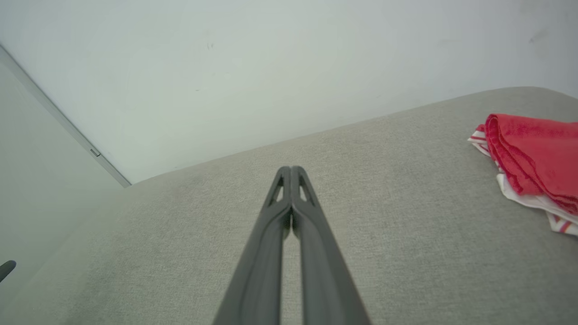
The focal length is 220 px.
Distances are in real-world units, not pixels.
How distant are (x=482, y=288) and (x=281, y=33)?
0.579 meters

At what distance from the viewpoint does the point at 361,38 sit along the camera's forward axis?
51.8 centimetres

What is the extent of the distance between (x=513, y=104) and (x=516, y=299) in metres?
0.329

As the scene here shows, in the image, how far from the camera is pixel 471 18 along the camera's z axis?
1.517 feet

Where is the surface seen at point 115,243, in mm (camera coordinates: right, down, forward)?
(-328, 159, 408)

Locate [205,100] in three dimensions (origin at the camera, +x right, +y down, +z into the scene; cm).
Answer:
(-25.3, -18.2, 66.9)

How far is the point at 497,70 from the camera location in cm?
50.9

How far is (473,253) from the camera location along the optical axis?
0.193 meters

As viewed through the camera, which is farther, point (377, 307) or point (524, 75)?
point (524, 75)

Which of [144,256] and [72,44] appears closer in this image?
[144,256]

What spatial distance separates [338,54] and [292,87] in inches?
5.60

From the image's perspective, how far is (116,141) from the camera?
82.9 centimetres

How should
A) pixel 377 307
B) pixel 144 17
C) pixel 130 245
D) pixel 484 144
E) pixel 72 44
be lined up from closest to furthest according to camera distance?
pixel 377 307
pixel 484 144
pixel 130 245
pixel 144 17
pixel 72 44

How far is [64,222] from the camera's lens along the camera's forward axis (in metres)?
0.722

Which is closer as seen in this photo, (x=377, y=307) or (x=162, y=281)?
(x=377, y=307)

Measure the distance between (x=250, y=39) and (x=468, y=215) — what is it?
1.852 feet

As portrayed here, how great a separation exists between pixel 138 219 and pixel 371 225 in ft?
1.502

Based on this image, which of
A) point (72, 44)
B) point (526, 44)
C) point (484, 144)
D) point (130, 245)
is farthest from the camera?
point (72, 44)

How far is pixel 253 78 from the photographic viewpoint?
1.997ft

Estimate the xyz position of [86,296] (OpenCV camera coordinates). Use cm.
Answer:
(-31.4, 21.1, 32.4)

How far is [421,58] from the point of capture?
0.523m

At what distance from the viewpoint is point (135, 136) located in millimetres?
798

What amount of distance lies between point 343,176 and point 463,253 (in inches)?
6.46
